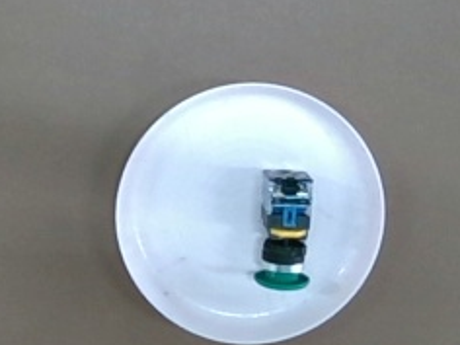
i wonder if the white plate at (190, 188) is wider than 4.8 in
Yes

